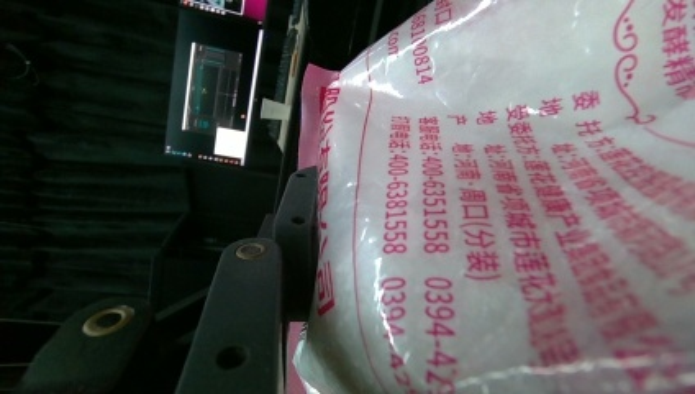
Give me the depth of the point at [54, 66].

2.02 metres

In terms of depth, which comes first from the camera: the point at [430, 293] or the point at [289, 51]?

the point at [430, 293]

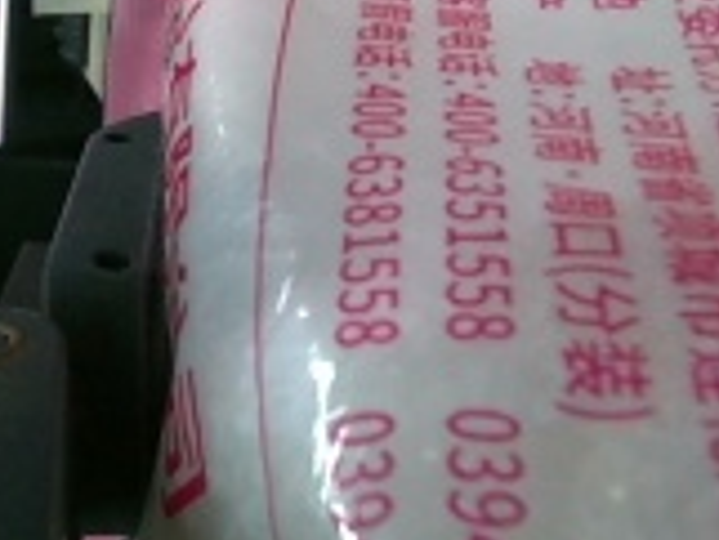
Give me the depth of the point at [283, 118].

0.09 metres

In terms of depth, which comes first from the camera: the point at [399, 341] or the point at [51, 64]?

the point at [399, 341]

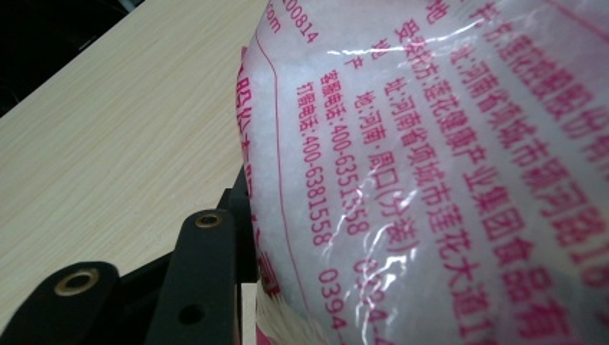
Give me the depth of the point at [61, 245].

0.23 metres

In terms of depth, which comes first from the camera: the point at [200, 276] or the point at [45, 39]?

the point at [200, 276]

